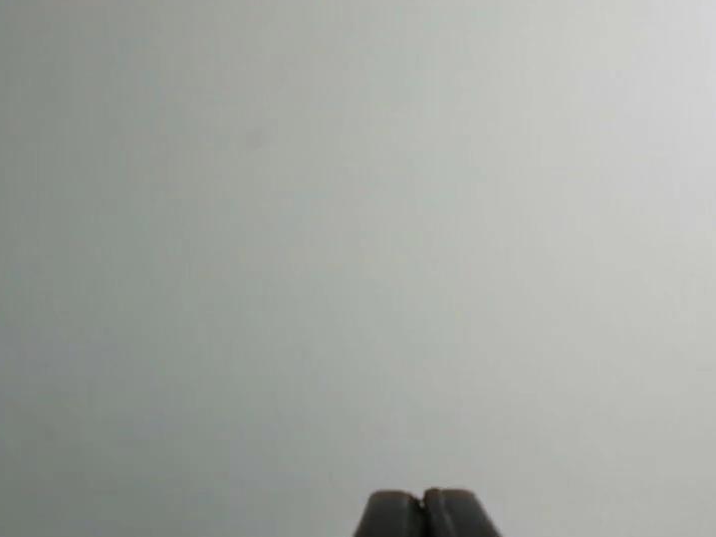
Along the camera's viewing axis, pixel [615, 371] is 694 mm out.
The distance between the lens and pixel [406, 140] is 667 mm.
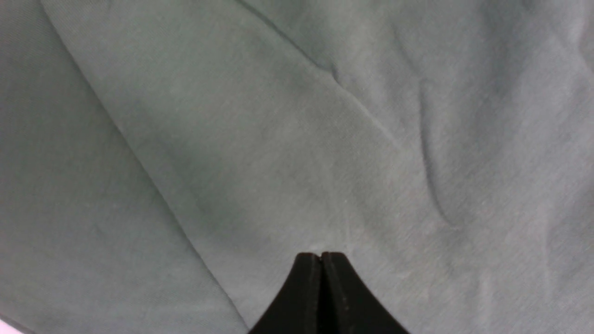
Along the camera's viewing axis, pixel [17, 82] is 155 mm out.
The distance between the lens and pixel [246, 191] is 151 mm.
